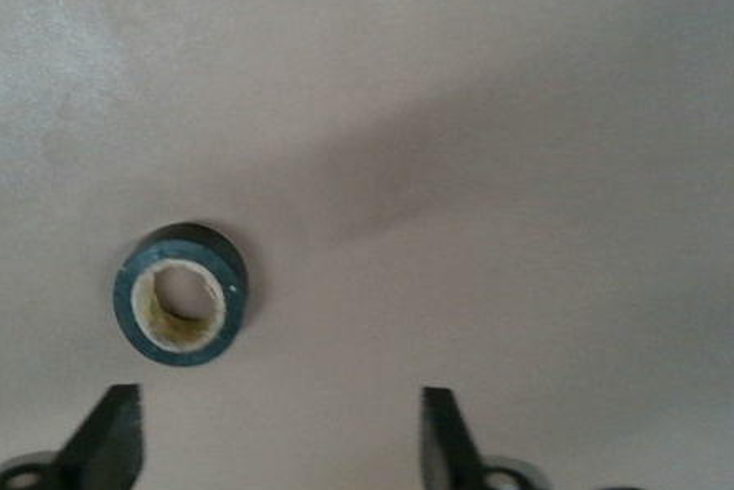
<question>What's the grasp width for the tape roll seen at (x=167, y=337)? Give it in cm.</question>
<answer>My estimate is 4.9cm.</answer>
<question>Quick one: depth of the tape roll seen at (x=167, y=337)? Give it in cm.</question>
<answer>That's 24.8cm.</answer>
